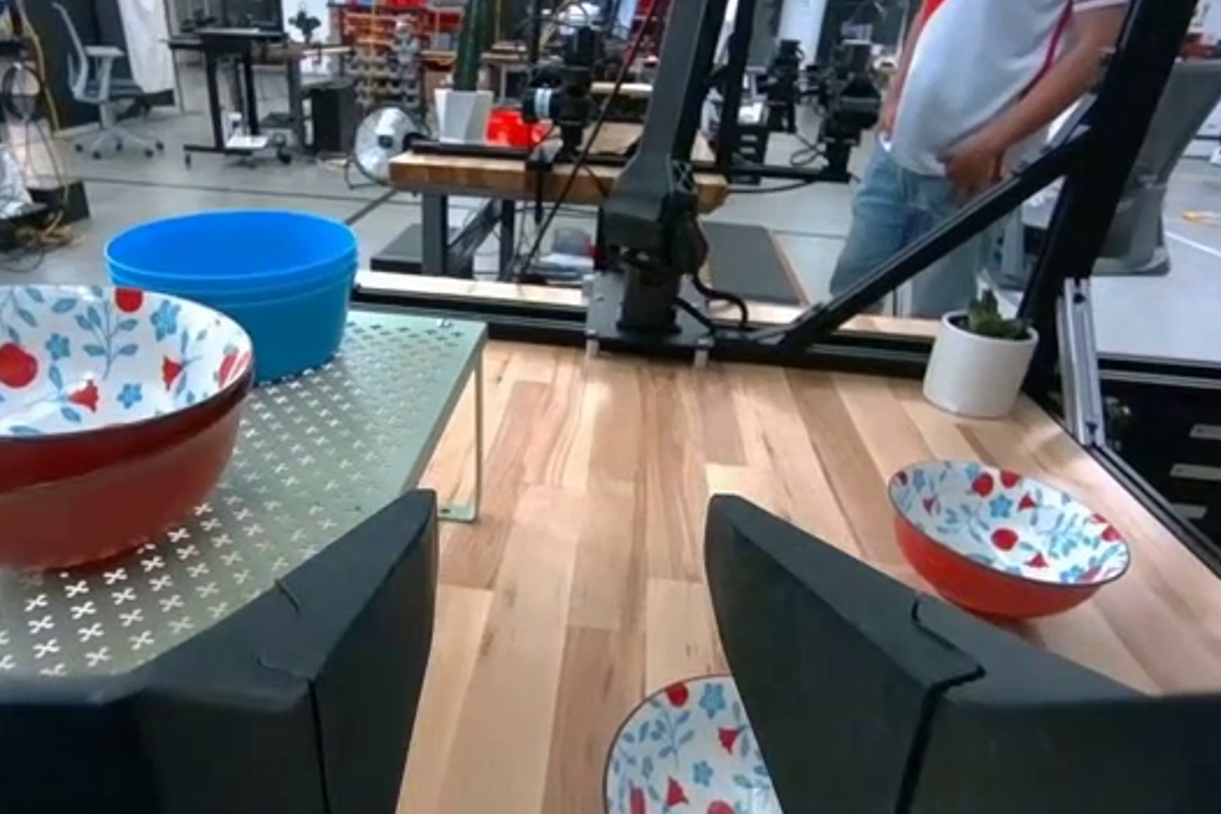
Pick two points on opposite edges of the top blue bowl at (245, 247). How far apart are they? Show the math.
Real size ≈ 11.9 cm
Edge pixels: (107, 253), (354, 247)
Size in the image = √((354 - 107)² + (253 - 247)²) = 247 px
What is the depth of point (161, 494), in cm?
21.8
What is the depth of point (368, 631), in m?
0.069
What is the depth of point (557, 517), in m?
0.510
